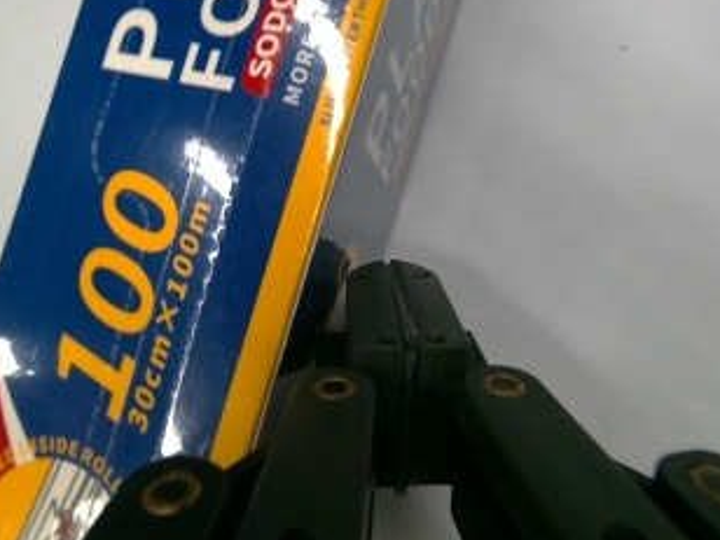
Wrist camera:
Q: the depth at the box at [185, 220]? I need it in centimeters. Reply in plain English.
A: Seen from the camera, the box at [185, 220] lies at a depth of 9.1 cm.
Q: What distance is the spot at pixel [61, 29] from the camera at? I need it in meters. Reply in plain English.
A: The depth of the spot at pixel [61, 29] is 0.149 m.
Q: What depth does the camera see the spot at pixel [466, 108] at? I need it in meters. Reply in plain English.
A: From the lens, the spot at pixel [466, 108] is about 0.132 m away.
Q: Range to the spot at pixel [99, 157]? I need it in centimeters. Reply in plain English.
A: Measured from the camera, the spot at pixel [99, 157] is 9.5 cm away.
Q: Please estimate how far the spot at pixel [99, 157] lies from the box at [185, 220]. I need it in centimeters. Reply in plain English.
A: A string stretched from the spot at pixel [99, 157] to the box at [185, 220] would measure 2.2 cm.
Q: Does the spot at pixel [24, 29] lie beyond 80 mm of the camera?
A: Yes.
